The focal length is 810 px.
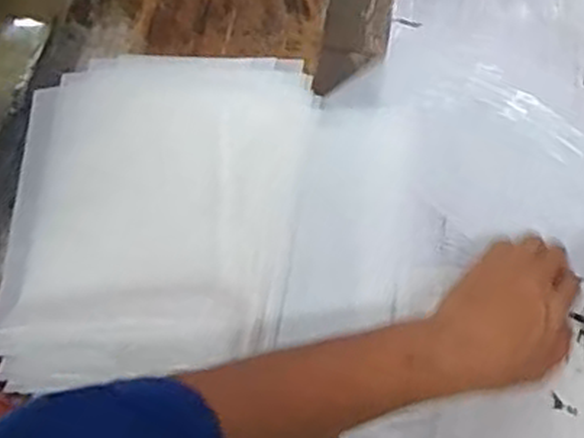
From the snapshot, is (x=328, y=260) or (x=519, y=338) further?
(x=328, y=260)

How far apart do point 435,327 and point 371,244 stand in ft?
0.51

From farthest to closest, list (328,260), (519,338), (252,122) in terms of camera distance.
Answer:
(252,122) > (328,260) > (519,338)

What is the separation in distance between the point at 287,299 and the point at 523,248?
19.1 centimetres

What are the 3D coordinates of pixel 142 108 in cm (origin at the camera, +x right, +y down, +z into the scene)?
(-12.7, -9.8, 73.6)

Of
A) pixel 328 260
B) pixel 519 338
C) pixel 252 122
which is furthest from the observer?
pixel 252 122

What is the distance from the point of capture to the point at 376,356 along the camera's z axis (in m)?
0.49

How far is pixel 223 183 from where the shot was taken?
0.70 meters

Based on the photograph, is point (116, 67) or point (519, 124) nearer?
point (519, 124)

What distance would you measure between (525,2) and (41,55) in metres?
0.45

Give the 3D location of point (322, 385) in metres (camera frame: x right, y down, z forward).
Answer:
(0.019, 0.095, 0.475)

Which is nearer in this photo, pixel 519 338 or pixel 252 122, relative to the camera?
pixel 519 338

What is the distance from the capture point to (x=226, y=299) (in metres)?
0.63

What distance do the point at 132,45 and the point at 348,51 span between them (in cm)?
20.2

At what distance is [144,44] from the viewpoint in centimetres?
78.3

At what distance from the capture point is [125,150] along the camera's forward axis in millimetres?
724

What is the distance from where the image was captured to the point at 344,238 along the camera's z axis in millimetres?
658

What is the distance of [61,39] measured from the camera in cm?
79.9

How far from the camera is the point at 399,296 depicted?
631 mm

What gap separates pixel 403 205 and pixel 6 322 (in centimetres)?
31.6

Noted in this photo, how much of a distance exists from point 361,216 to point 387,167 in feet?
0.16

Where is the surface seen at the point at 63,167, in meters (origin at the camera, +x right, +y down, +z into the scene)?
(-0.190, -0.045, 0.729)

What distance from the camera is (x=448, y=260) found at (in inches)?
24.85
